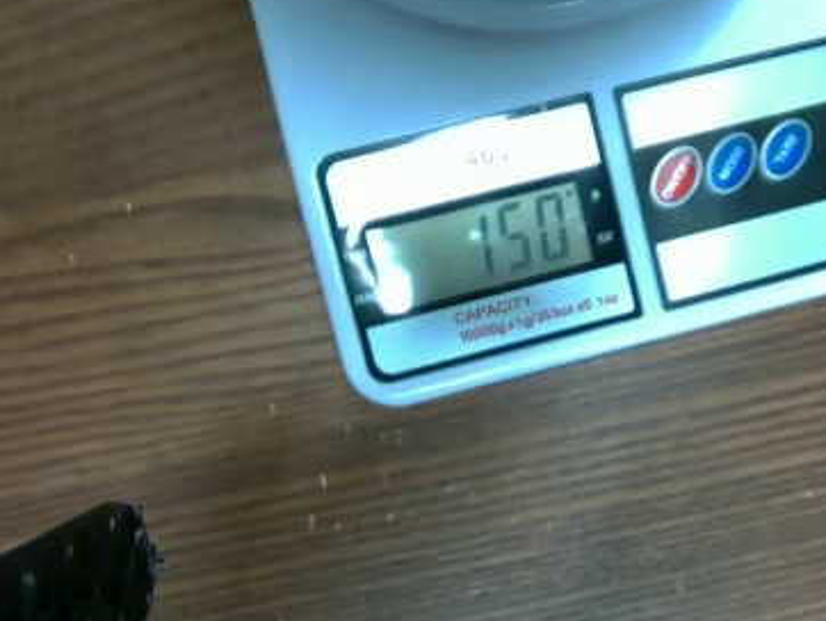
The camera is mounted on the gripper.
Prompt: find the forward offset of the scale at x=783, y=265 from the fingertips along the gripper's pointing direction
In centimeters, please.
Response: about 9.9 cm

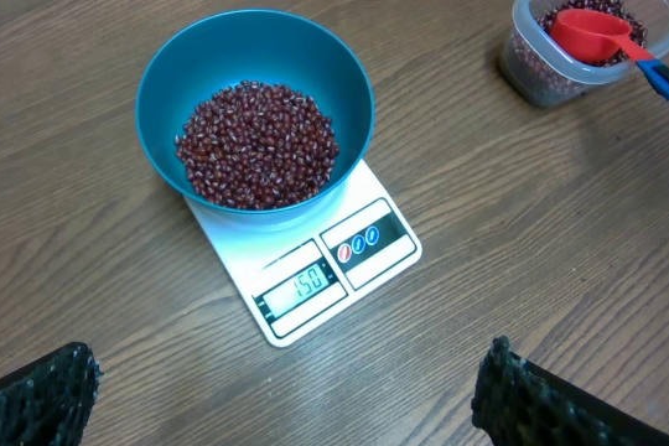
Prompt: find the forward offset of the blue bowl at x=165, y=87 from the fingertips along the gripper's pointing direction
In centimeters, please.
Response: about 25.0 cm

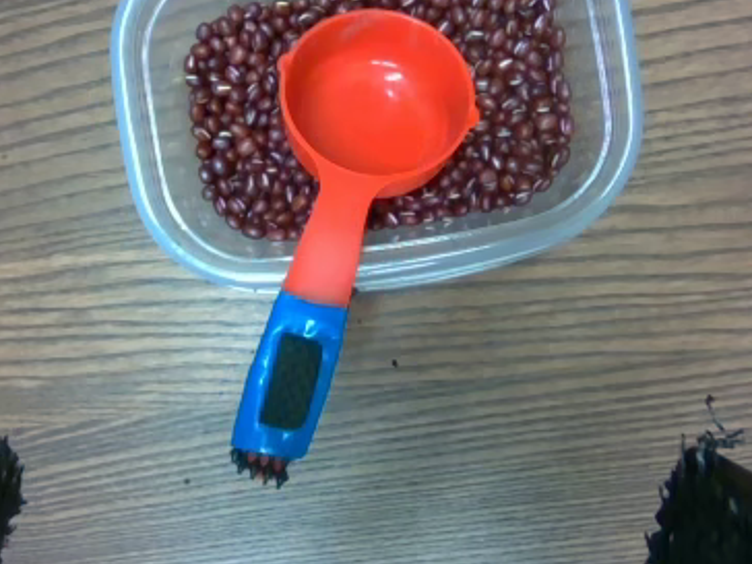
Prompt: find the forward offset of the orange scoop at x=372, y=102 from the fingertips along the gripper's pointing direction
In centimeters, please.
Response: about 16.6 cm

